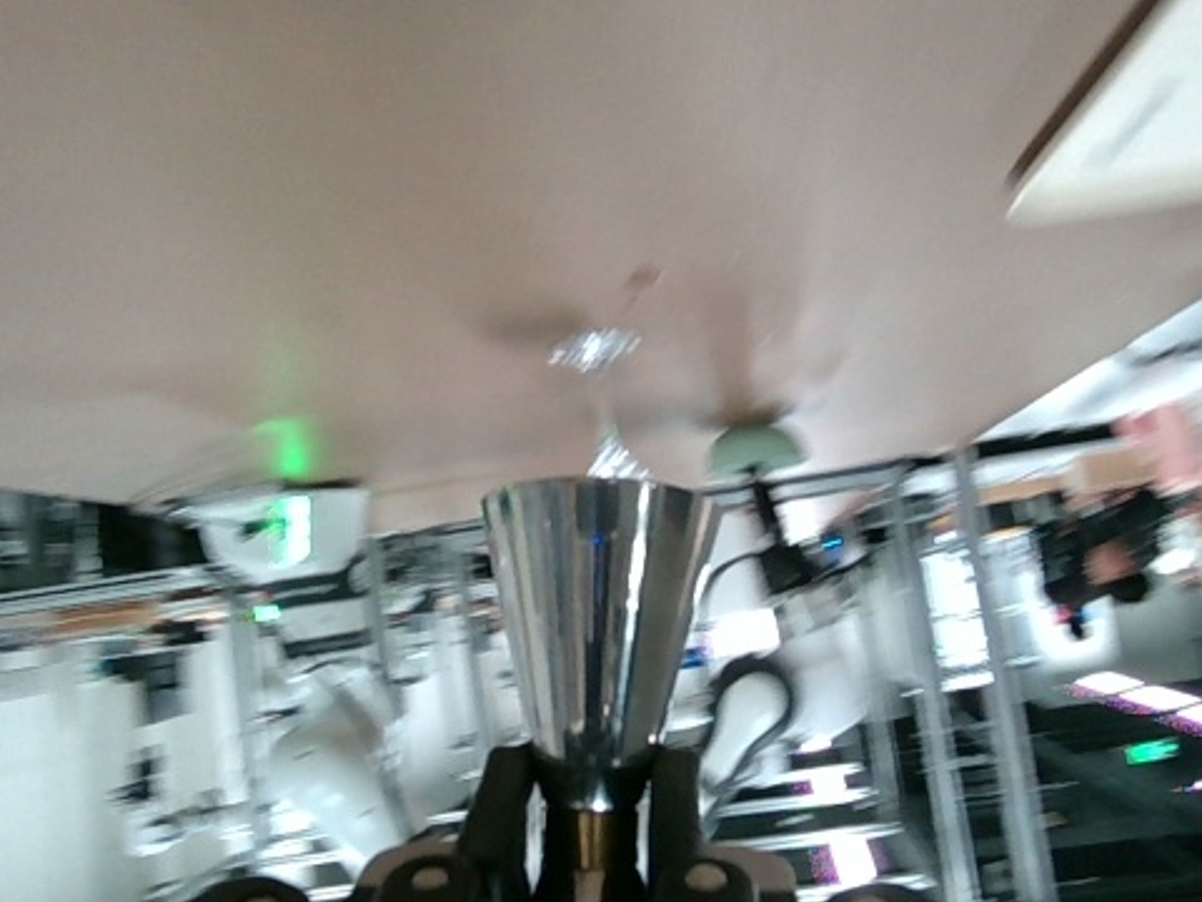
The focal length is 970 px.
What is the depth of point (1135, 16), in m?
0.373
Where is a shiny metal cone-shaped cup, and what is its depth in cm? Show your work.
Position in the image: (597, 557)
Edges: (601, 479), (601, 808)
Size in pixels = 808 - 479 = 329 px
Physical size ≈ 5.2 cm
Distance = focal length × physical size / size in pixels = 970 × 5.2 / 329 = 15.3 cm
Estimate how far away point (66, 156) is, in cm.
36.2
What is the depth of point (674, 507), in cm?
16.1
